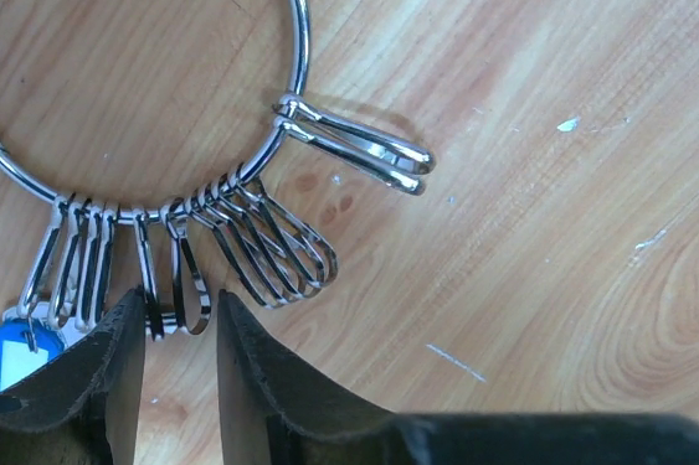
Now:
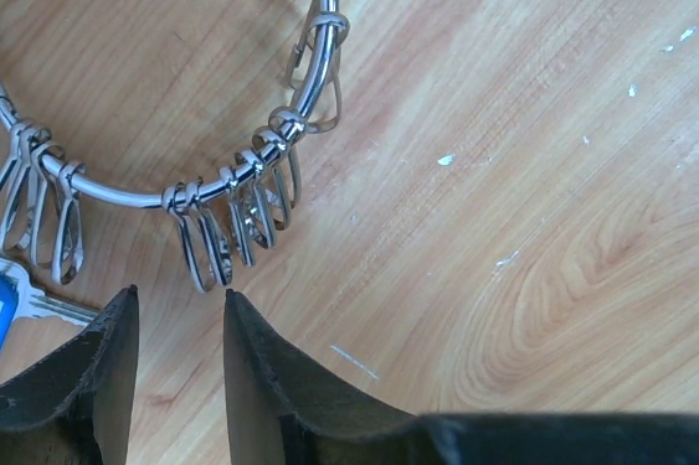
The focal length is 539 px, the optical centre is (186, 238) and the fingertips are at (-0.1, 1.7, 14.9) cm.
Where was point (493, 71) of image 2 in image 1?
[633, 9]
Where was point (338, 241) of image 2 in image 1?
[433, 226]
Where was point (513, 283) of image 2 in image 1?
[658, 269]
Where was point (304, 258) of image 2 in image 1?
[394, 247]
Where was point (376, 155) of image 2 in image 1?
[479, 125]
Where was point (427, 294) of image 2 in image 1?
[545, 284]
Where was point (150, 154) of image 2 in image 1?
[213, 140]
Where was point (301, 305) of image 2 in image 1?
[391, 300]
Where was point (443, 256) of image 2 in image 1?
[566, 239]
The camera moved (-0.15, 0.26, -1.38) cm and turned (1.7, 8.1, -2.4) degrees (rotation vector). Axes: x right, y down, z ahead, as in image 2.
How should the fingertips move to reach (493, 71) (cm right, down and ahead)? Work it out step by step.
Same point in image 1: (633, 9)
Lens distortion: small
With the camera's turn undone = (633, 9) rotated by (-1.7, -8.1, 2.4) degrees = (521, 64)
Parallax in x = 521 - 493 = 28 px
Pixels from centre = 521 - 186 = 335 px
Depth = (focal length · move right - pixels from centre · move ahead) / parallax = (539 · (-0.15) - 335 · (-1.38)) / 28 = (-80.85 - (-462.3)) / 28 = 381.45 / 28 = 13.6 cm
Right of the camera ≈ 7.9 cm
Down from the camera ≈ -4.3 cm
From the fingertips = (right, down, depth) - fingertips = (7.9, -4.3, 13.6) - (-0.1, 1.7, 14.9) = (8.0, -6.0, -1.3) cm
Between the fingers? no
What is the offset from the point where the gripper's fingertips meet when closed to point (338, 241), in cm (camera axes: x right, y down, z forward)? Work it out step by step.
Same point in image 1: (433, 226)
Lens distortion: small
With the camera's turn undone = (433, 226) rotated by (-1.7, -8.1, 2.4) degrees = (346, 250)
Parallax in y = 250 - 241 = 9 px, too small to triangulate
Estimated depth ≈ 15.5 cm
Right of the camera = (x - centre x) · depth / focal length = (338 - 186) · 15.5 / 539 = 4.4 cm
Down from the camera = (y - centre y) · depth / focal length = (241 - 238) · 15.5 / 539 = 0.1 cm
From the fingertips = (right, down, depth) - fingertips = (4.4, 0.1, 15.5) - (-0.1, 1.7, 14.9) = (4.5, -1.6, 0.6) cm
Between the fingers? no
